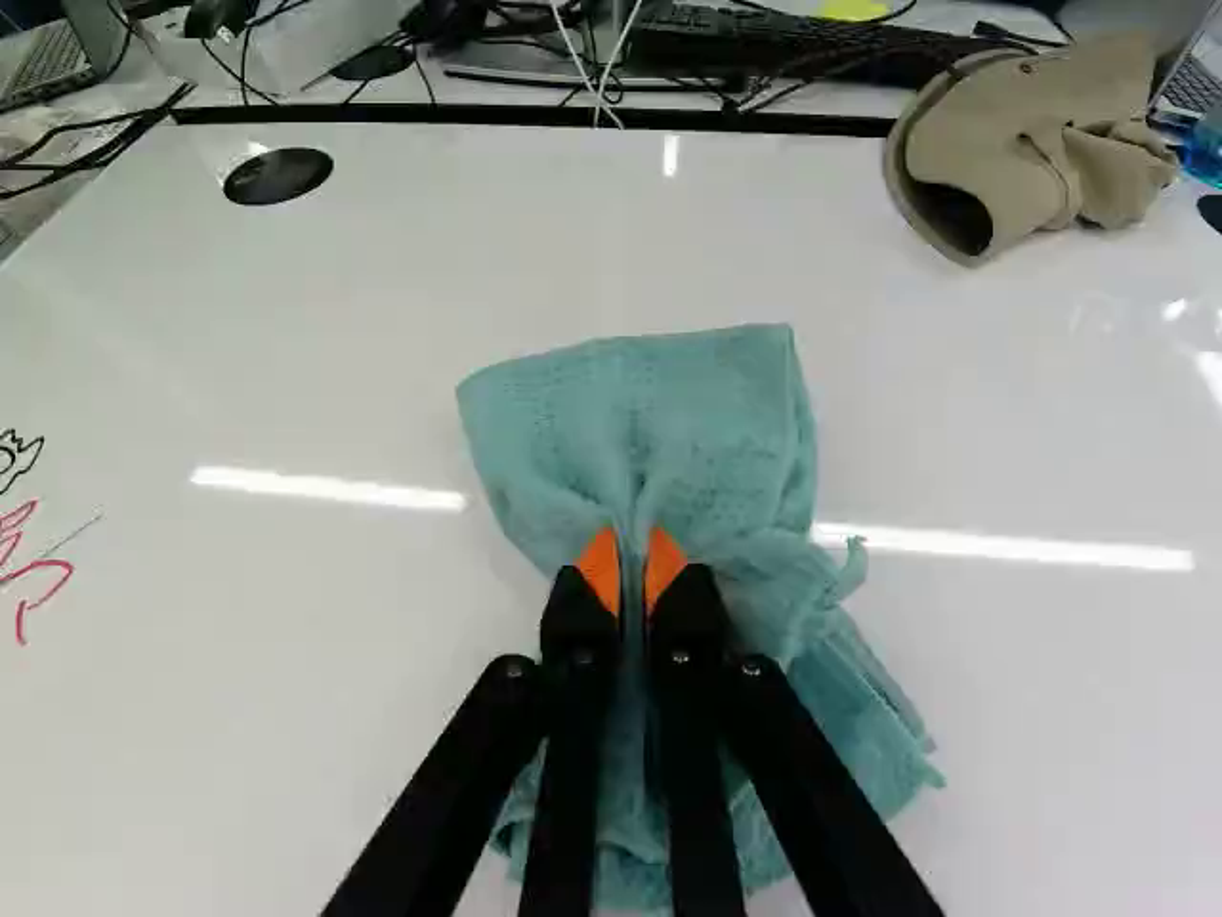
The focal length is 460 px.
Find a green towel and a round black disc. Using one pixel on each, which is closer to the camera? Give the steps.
Green towel: at (642, 459), depth ~ 18.7 cm
Round black disc: at (277, 176), depth ~ 38.1 cm
Compare the depths: 18.7 < 38.1
Closer to the camera: green towel
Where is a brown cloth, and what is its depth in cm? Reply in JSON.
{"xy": [1020, 144], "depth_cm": 34.4}
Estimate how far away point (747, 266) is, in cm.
31.6
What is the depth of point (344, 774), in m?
0.170
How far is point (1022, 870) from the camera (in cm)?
15.3
